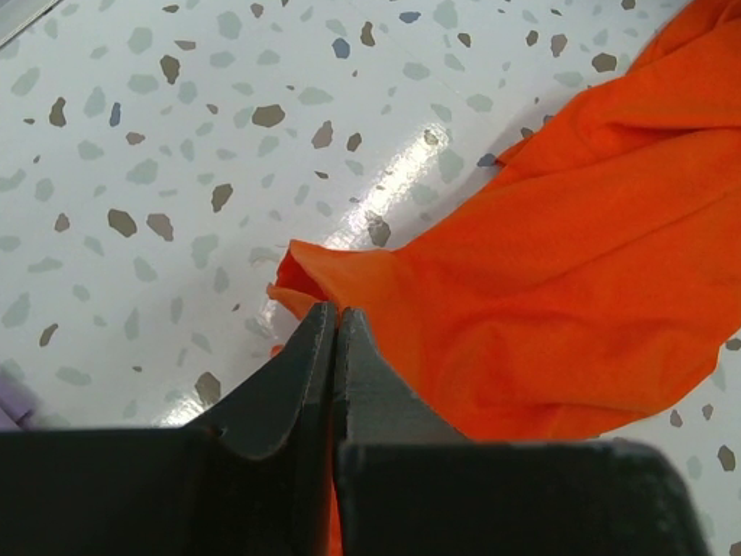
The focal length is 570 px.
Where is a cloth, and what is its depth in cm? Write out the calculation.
Location: (578, 297)
Opposite edges: (534, 137), (689, 390)
Size in the image = √((689 - 534)² + (390 - 137)²) = 297 px
True size ≈ 18.4 cm
Depth = focal length · true size / size in the image = 570 · 18.4 / 297 = 35.3 cm
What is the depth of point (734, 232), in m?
0.383
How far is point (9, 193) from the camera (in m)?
0.333
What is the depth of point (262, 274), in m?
0.346
